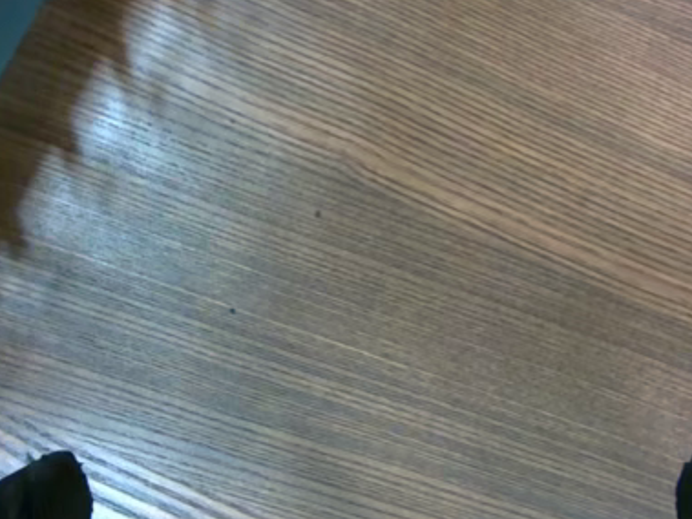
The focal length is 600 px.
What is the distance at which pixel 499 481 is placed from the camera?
0.677 feet

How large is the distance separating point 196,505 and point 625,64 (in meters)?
0.22

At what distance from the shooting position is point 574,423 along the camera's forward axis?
0.684ft

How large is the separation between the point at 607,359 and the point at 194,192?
0.16 meters

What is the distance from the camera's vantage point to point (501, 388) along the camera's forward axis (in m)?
0.21

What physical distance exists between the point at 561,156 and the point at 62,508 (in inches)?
7.56

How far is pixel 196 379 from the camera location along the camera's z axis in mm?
208

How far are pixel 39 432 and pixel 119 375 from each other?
1.27 inches

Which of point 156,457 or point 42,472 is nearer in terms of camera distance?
point 42,472

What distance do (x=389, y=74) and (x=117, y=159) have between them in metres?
0.10

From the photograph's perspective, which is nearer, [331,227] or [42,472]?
[42,472]

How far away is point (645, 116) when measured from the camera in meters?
0.22

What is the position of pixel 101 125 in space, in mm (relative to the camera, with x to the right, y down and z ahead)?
(-85, -47, 215)

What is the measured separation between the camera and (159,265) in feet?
0.69

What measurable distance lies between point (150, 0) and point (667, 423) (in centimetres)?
24.3

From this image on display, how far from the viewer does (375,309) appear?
0.21m

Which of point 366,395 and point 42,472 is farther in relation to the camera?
point 366,395

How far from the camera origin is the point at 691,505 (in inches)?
3.45

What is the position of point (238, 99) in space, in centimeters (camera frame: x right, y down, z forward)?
(-3.8, -5.7, 21.7)

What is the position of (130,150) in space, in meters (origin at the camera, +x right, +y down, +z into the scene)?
(-0.075, -0.038, 0.214)

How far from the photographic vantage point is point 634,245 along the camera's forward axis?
0.21m
